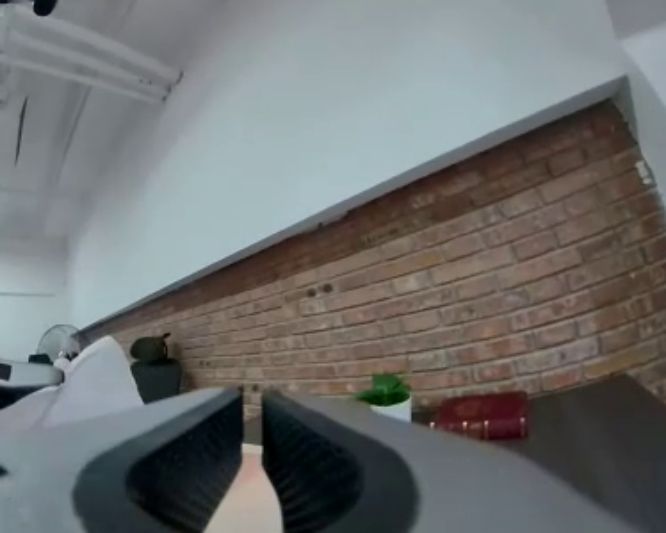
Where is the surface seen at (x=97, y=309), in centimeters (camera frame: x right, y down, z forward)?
(-232.8, 45.4, 202.1)

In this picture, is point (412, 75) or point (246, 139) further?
point (246, 139)

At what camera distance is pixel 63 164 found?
1.822m

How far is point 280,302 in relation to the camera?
1085 millimetres

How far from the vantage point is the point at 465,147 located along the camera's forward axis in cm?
66.9

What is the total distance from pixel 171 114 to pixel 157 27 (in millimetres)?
673

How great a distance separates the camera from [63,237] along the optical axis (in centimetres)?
301.1

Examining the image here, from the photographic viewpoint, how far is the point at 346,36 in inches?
31.82

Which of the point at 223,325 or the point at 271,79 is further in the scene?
the point at 223,325

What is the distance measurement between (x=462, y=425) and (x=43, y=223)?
507.7cm

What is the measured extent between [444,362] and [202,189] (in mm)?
1222

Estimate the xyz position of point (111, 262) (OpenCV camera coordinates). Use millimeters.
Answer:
(-1876, -28, 1803)

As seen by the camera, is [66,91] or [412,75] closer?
[412,75]

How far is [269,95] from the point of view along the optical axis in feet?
3.194

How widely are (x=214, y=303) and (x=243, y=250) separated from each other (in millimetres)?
442

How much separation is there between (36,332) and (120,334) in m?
2.413

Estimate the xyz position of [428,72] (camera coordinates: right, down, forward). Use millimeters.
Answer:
(300, -547, 689)

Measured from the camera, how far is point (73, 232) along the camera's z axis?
278.1 cm

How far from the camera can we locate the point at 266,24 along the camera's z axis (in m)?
0.999

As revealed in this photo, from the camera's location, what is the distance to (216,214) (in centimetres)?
110.6

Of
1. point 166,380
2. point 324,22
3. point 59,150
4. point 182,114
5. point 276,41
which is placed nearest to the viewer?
point 324,22

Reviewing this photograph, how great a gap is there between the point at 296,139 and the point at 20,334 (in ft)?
15.696

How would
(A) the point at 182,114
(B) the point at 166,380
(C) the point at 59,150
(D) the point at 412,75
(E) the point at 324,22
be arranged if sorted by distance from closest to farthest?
1. (D) the point at 412,75
2. (E) the point at 324,22
3. (B) the point at 166,380
4. (A) the point at 182,114
5. (C) the point at 59,150
